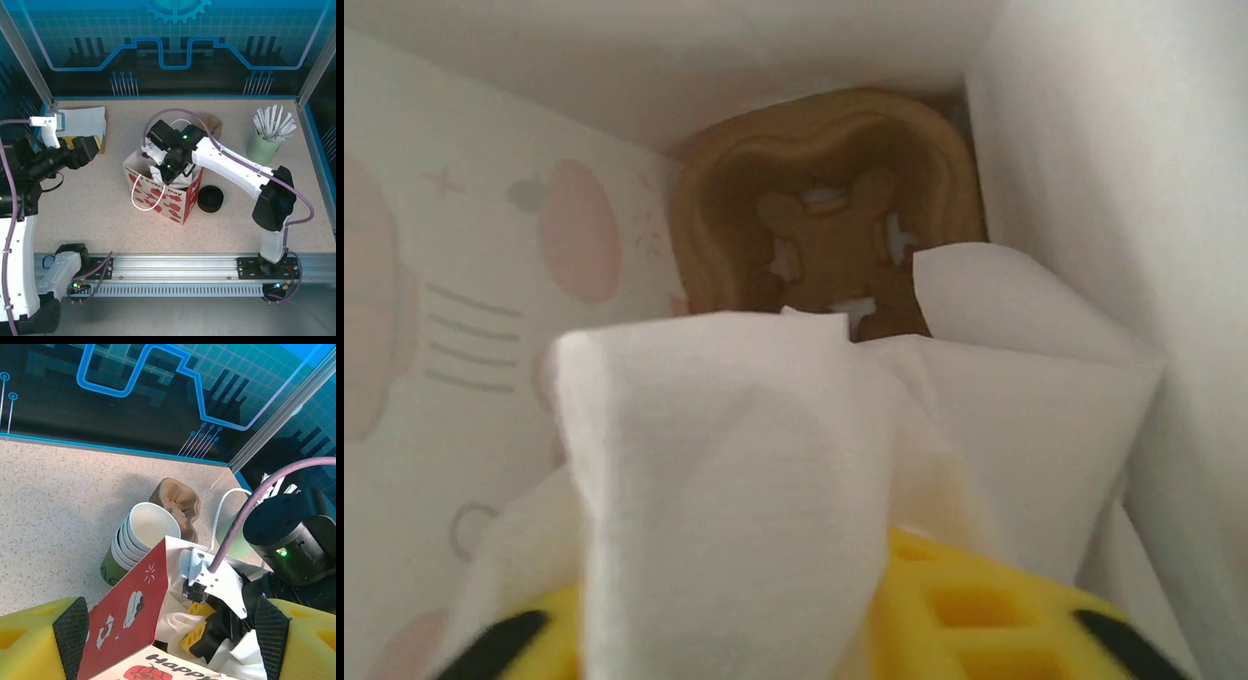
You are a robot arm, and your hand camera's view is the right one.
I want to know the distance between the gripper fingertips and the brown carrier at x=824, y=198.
6 inches from the fingertips.

